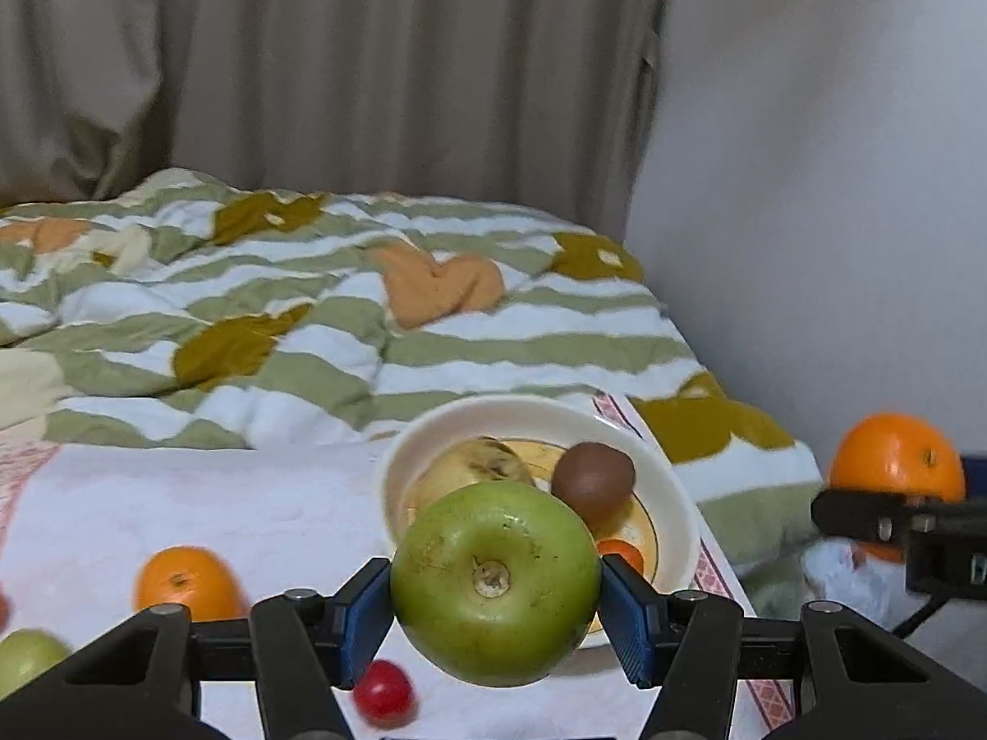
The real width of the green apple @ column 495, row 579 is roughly forty-seven millimetres.
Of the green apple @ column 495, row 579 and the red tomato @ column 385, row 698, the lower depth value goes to the green apple.
